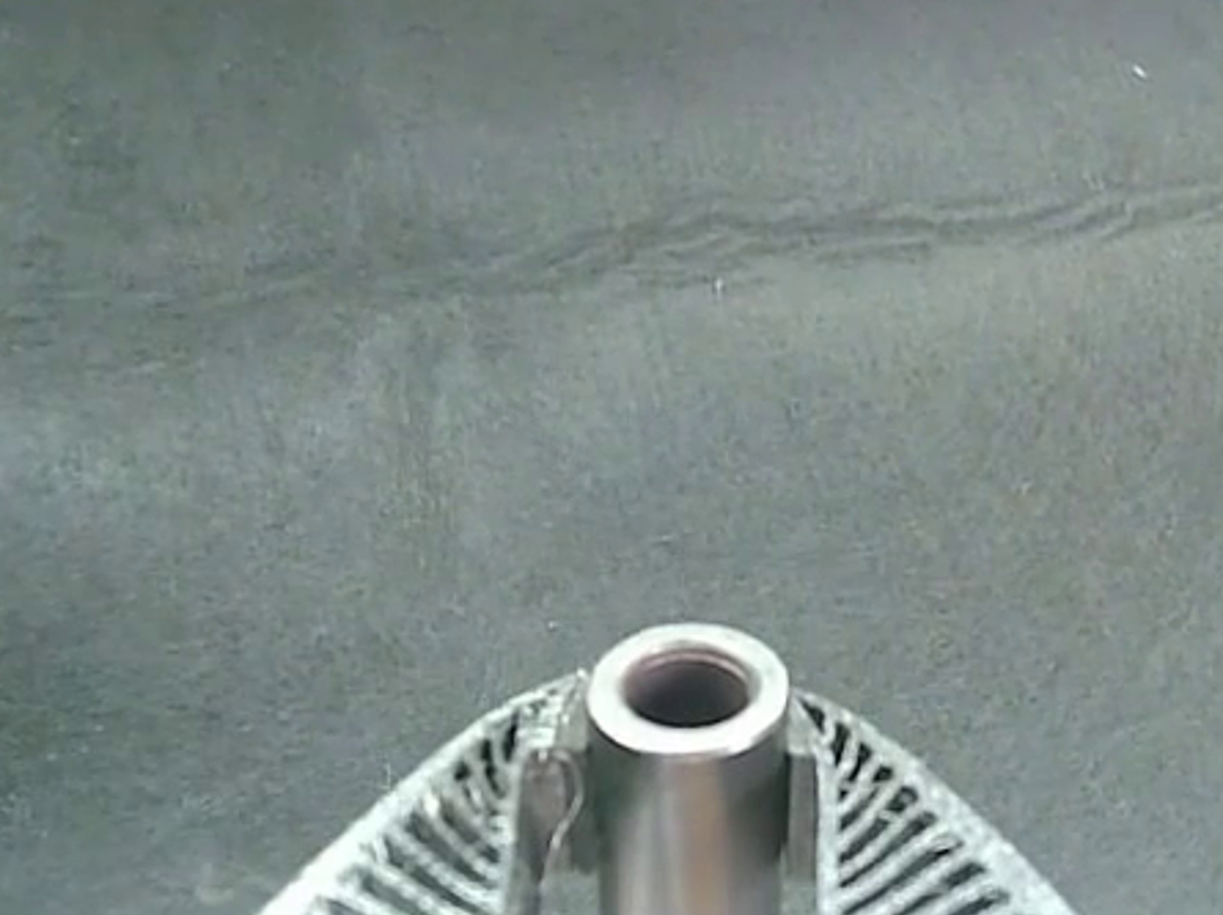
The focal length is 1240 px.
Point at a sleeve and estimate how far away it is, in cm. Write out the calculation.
Pixel: (688, 847)
Edge pixels: (584, 817), (787, 822)
Apparent span = √((787 − 584)² + (822 − 817)²) = 203 px
Actual span ≈ 2.1 cm
Distance from the camera = focal length × actual span / apparent span = 1240 × 2.1 / 203 = 12.8 cm
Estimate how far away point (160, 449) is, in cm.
26.3
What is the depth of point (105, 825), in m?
0.23
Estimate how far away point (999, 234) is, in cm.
36.2
